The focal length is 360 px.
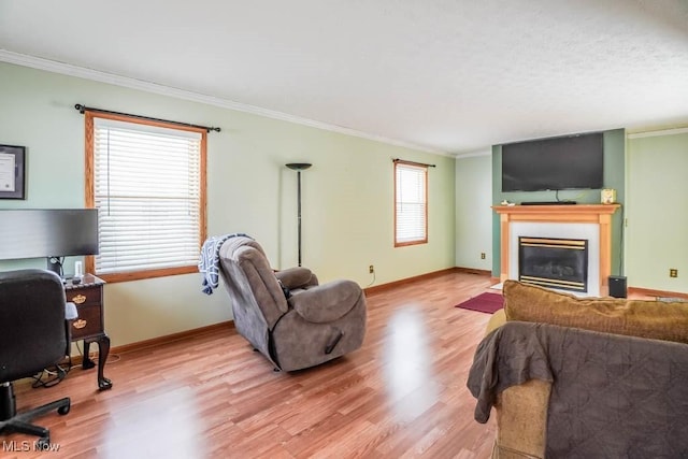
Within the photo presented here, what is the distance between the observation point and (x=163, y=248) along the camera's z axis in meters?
3.37

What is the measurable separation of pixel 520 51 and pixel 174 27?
2.38 meters

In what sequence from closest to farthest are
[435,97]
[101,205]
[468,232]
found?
[101,205], [435,97], [468,232]

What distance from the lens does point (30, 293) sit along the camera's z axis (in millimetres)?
1786

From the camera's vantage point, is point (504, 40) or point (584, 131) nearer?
point (504, 40)

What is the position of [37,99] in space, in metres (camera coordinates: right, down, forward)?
(-2.33, -0.99, 2.71)

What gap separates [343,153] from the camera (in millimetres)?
4949

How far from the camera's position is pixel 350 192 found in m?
5.04

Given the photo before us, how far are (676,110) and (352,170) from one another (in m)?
3.84

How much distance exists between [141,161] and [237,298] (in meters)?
1.51

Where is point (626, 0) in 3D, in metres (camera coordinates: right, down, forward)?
(1.56, -1.26, 1.97)

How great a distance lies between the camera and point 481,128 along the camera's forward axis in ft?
16.2

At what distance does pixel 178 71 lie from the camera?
2943mm

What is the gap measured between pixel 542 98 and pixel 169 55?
137 inches

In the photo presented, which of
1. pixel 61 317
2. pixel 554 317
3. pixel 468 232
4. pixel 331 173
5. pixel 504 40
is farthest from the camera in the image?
pixel 468 232

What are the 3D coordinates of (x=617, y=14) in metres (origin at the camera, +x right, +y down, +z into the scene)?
(1.62, -1.27, 2.11)

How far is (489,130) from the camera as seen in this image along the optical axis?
5.07 metres

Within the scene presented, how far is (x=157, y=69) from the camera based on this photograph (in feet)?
9.49

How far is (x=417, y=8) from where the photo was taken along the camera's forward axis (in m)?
2.04

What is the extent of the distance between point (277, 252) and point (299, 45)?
237 cm

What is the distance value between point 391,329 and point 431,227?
322 cm

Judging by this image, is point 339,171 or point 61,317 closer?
point 61,317
